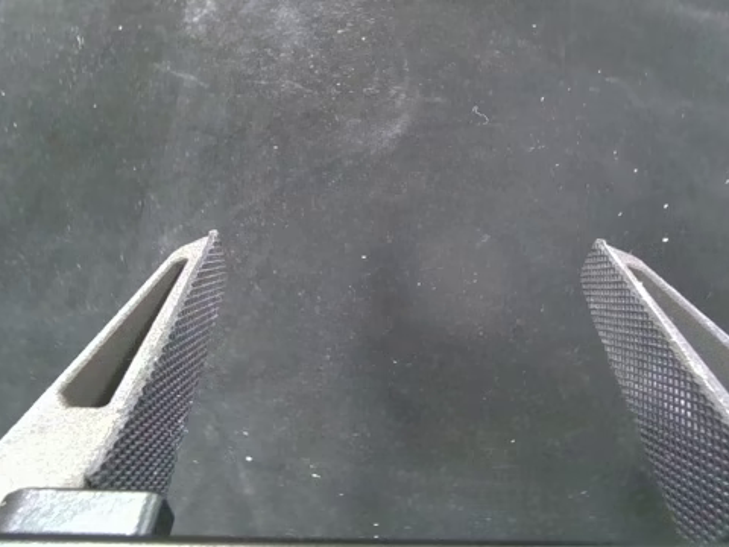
**When you look at this picture and think about how far things are from the camera, which would you say is nearer, point <183, 143> or point <257, 464>?**
point <257, 464>

**Point <694, 193> — depth, in inches? Number only.**
8.9

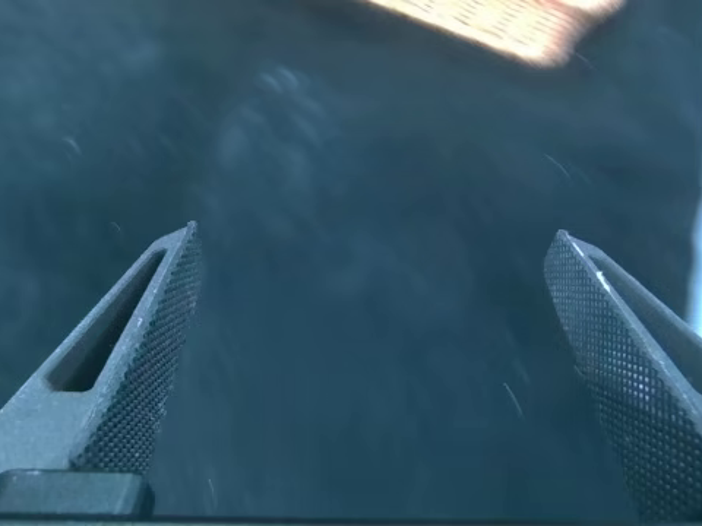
**Point <63, 265> — depth, in inches? Number only.**
11.7

